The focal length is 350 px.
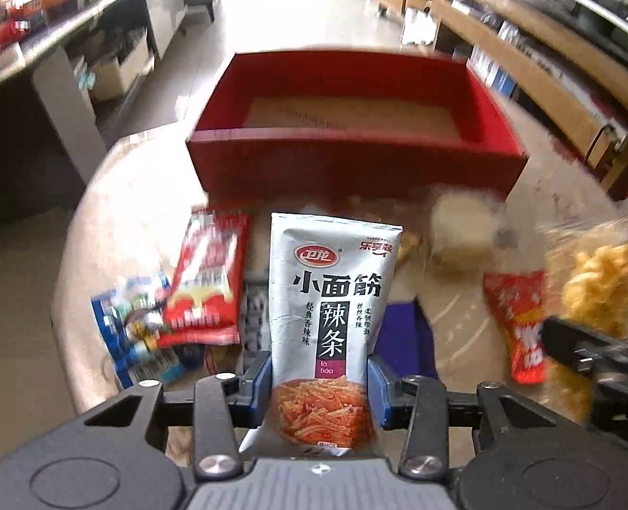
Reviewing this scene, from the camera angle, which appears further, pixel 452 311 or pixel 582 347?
pixel 452 311

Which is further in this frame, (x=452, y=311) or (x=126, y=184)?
(x=126, y=184)

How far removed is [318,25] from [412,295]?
4.453ft

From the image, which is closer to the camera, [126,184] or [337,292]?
[337,292]

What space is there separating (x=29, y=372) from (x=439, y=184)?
2.158 ft

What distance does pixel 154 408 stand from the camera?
77mm

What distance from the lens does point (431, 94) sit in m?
0.35

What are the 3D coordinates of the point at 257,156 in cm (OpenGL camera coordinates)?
(-4.0, 7.1, -24.7)

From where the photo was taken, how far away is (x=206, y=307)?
21.1cm

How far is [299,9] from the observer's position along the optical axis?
136.6 cm

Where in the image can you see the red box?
(355, 150)

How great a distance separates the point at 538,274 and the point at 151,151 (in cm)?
36.8

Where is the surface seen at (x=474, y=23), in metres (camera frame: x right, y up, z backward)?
(0.320, 0.481, -0.556)

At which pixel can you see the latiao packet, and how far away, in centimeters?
(330, 310), 14.2 centimeters

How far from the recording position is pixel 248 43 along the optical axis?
1091mm

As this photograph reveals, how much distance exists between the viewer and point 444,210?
0.772ft

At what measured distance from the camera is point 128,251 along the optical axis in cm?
25.9

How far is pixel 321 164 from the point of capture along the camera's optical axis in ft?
0.83

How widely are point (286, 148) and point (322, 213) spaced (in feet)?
0.20
